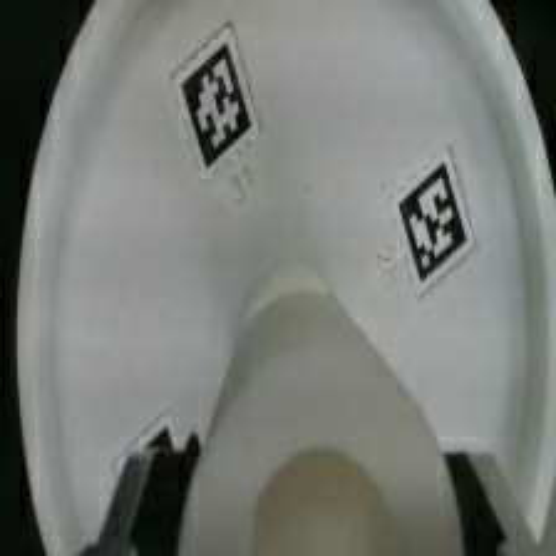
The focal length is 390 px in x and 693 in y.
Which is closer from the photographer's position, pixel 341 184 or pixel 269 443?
pixel 269 443

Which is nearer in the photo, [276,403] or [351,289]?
[276,403]

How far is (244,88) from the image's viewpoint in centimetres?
14.5

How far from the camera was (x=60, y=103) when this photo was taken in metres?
0.13

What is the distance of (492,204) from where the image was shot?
149 millimetres

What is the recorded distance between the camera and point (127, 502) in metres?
0.08

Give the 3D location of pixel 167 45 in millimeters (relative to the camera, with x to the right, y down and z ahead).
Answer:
(-42, -47, 143)

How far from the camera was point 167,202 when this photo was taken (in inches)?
5.79

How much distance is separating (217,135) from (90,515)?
3.79 inches

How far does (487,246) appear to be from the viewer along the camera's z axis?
150mm

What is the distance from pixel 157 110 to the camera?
145 mm

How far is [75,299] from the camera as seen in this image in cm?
14.8

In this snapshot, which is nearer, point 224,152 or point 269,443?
point 269,443

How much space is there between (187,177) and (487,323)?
4.67 inches

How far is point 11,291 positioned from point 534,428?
200 millimetres

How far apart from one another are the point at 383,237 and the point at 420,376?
34 mm

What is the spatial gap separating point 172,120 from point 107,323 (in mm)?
50

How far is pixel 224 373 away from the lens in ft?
0.50

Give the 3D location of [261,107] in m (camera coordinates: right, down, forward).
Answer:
(-0.007, -0.035, 0.146)

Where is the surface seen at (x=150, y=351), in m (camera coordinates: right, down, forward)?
(-0.050, 0.017, 0.150)

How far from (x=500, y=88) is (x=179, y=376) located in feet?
0.43
